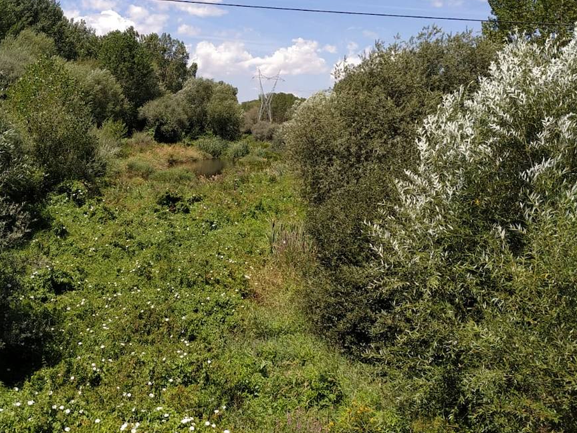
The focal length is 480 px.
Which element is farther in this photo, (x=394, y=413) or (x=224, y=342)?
(x=224, y=342)

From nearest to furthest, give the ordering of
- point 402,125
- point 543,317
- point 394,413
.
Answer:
point 543,317
point 394,413
point 402,125

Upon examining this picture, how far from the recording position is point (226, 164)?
98.5ft

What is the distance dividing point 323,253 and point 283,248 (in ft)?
9.64

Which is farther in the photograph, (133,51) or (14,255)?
(133,51)

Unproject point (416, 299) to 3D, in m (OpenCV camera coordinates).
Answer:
(1.67, 1.10, 6.80)

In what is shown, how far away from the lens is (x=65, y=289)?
9158 millimetres

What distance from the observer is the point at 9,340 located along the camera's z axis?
6302mm

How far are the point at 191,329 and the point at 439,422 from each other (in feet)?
12.9

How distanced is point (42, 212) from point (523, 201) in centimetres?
1258

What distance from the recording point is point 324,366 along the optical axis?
7.14m

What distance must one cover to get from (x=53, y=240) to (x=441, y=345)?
9.58 meters

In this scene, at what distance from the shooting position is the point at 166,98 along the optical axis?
1645 inches

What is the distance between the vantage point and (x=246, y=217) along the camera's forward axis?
49.4ft

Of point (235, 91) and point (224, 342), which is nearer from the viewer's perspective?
point (224, 342)

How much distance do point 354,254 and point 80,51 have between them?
45.7 meters

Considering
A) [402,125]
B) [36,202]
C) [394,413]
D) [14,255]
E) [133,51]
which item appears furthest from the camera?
[133,51]

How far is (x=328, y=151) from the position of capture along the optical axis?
10.1 meters

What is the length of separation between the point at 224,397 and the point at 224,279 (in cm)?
400

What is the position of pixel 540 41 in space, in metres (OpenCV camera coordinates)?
(6.01, -4.27, 12.60)

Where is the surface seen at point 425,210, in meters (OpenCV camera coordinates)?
(1.74, -0.08, 6.62)

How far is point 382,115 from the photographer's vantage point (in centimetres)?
944

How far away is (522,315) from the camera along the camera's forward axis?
16.6 ft
